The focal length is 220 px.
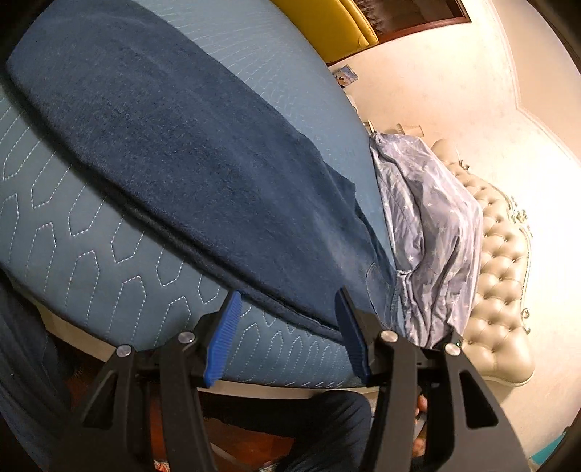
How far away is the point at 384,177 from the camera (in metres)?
1.001

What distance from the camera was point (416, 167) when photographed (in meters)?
0.982

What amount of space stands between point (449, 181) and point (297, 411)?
45.75 inches

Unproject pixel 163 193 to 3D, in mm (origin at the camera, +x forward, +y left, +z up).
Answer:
(136, 88, 33)

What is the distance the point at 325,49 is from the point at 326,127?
3.946 feet

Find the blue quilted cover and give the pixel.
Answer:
[90,261]

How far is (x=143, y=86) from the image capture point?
0.128 meters

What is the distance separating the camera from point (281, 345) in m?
0.206

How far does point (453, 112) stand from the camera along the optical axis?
1632 mm

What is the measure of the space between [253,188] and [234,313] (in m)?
0.136

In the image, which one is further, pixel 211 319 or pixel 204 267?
pixel 204 267

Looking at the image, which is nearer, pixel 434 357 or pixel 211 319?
pixel 434 357

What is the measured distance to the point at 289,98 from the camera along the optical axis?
38.8cm

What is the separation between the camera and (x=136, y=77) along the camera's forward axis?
121 mm

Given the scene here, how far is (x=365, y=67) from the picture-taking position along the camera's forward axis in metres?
1.623

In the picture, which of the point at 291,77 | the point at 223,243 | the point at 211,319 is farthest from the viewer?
the point at 291,77

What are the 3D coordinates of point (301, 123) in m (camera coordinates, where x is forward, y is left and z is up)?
(0.396, -0.022, 0.228)

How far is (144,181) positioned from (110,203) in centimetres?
2.8
